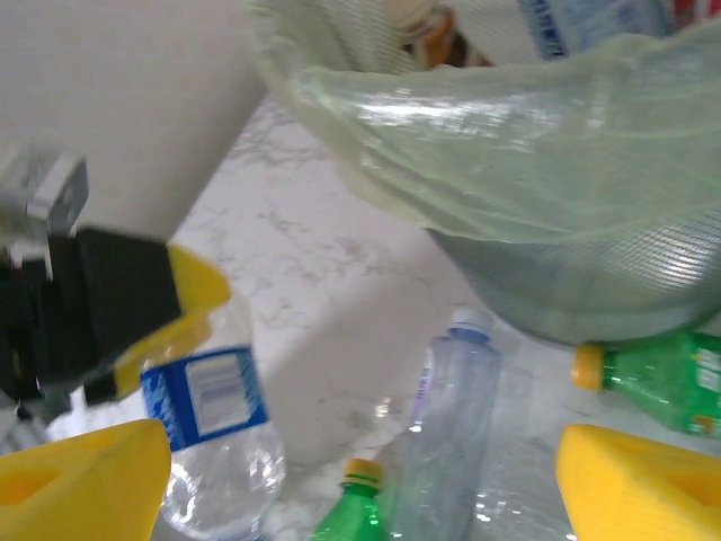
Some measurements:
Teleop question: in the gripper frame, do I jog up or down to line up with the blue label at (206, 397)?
You'd move down.
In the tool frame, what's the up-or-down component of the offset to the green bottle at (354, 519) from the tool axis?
Around 22.0cm down, I think.
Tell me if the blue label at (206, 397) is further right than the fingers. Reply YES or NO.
NO
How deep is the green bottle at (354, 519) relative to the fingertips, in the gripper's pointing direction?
Around 14.5cm forward.
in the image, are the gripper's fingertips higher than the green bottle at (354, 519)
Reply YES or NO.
YES.
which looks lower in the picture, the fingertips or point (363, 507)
Point (363, 507) is lower in the picture.
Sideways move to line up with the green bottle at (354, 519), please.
0.6cm left, roughly.
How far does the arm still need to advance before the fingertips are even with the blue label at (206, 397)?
Something like 9.6cm.
